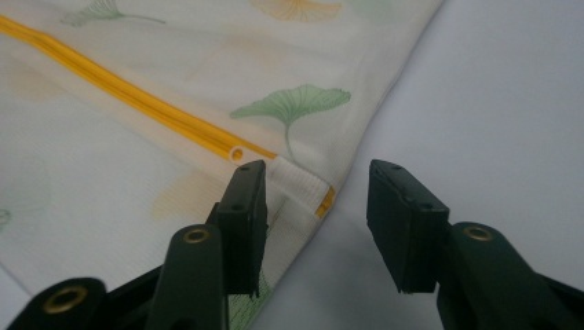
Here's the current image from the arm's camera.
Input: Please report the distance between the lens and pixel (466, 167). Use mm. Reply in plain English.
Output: Roughly 135 millimetres from the viewpoint.
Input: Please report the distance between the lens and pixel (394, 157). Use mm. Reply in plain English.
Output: Roughly 136 millimetres from the viewpoint.
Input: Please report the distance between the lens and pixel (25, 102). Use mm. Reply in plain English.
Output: Roughly 181 millimetres from the viewpoint.
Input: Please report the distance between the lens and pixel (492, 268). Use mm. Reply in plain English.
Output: Roughly 56 millimetres from the viewpoint.
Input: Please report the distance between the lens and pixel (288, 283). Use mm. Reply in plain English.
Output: Roughly 100 millimetres from the viewpoint.
